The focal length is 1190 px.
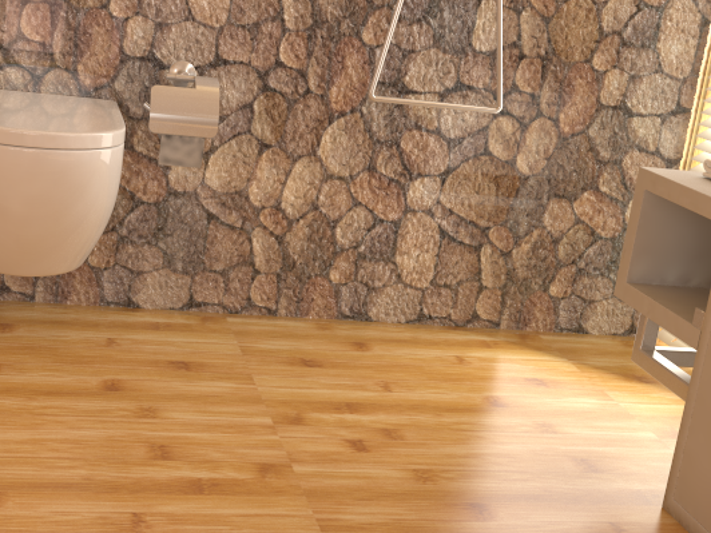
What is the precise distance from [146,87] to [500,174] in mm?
908

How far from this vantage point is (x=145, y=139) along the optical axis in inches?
108

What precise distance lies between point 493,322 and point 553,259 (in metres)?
0.22

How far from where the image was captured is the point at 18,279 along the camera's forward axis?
2766 mm

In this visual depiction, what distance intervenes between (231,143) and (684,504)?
1.31m

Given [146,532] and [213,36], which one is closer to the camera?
[146,532]

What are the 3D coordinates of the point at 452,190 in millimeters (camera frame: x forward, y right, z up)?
(2972, 240, 190)

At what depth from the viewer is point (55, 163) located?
7.27 feet

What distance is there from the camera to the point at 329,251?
294 centimetres

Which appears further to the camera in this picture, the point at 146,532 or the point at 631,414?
the point at 631,414

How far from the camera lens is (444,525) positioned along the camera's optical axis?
200 centimetres

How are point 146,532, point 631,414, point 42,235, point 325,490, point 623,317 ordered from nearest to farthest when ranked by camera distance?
point 146,532, point 325,490, point 42,235, point 631,414, point 623,317

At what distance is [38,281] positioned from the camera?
2778 mm

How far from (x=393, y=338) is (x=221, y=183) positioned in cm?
57

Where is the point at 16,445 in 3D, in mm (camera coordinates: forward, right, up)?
(2056, -596, -315)

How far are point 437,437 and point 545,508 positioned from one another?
1.02 ft

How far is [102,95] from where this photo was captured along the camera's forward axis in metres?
2.69

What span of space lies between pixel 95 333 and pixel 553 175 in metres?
1.21

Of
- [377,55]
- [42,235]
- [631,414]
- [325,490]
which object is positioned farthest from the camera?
[377,55]

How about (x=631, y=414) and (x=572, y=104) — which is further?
(x=572, y=104)

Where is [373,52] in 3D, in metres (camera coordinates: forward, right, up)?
(2.83, 0.04, 0.51)

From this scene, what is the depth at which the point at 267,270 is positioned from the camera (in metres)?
2.91

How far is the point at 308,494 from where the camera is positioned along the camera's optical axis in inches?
80.3
